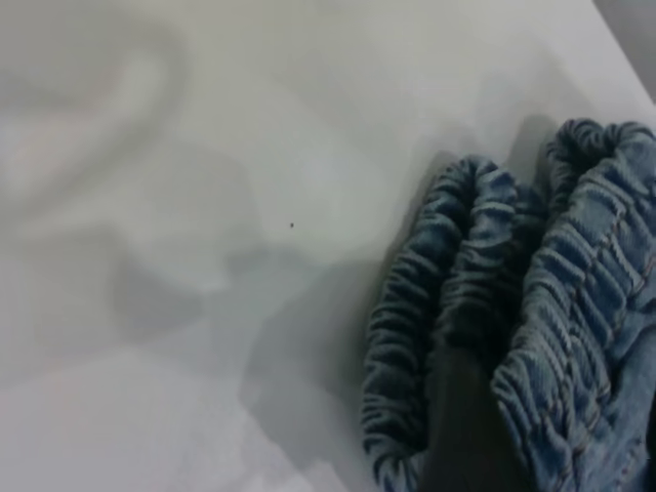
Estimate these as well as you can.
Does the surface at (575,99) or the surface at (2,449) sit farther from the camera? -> the surface at (575,99)
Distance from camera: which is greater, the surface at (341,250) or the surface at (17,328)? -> the surface at (341,250)
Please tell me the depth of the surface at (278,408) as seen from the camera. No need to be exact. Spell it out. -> sixteen centimetres
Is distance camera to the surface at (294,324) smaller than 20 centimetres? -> yes
